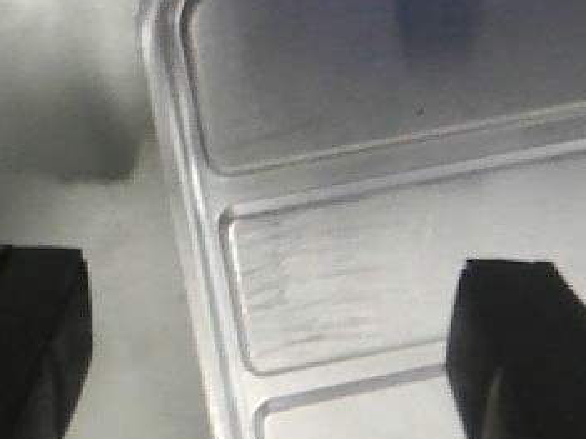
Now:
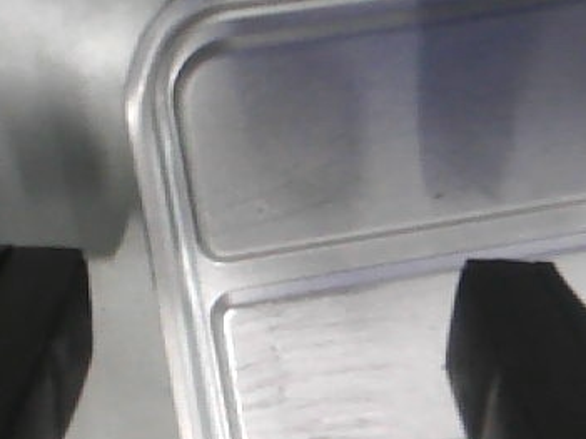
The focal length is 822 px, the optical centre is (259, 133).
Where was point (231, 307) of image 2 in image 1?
[235, 218]
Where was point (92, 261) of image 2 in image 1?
[110, 179]
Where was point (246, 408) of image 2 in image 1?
[250, 309]
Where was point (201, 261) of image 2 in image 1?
[208, 177]
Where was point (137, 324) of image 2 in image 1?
[152, 237]
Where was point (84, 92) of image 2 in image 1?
[99, 25]
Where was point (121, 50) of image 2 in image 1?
out of view
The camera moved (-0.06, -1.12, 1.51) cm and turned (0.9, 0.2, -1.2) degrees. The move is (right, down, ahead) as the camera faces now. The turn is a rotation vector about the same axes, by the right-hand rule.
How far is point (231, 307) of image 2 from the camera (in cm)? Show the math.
Match in image 1: (235, 218)
Lens distortion: small
Without the rotation = (235, 218) rotated by (-0.9, -0.2, 1.2) degrees = (230, 231)
Disparity in y = 231 − 307 = -76 px
Pixels from centre = 231 − 133 = 98 px
Depth = (focal length × move down − pixels from centre × move ahead) ÷ disparity = (822 × (-1.12) − 98 × 1.51) ÷ (-76) = (-920.64 − 147.98) ÷ (-76) = -1068.62 ÷ (-76) = 14.1 cm
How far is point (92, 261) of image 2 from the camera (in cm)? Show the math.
Match in image 1: (110, 179)
Lens distortion: small
Without the rotation = (110, 179) rotated by (-0.9, -0.2, 1.2) degrees = (106, 189)
Disparity in y = 189 − 261 = -72 px
Pixels from centre = 189 − 133 = 56 px
Depth = (focal length × move down − pixels from centre × move ahead) ÷ disparity = (822 × (-1.12) − 56 × 1.51) ÷ (-72) = (-920.64 − 84.56) ÷ (-72) = -1005.2 ÷ (-72) = 14.0 cm
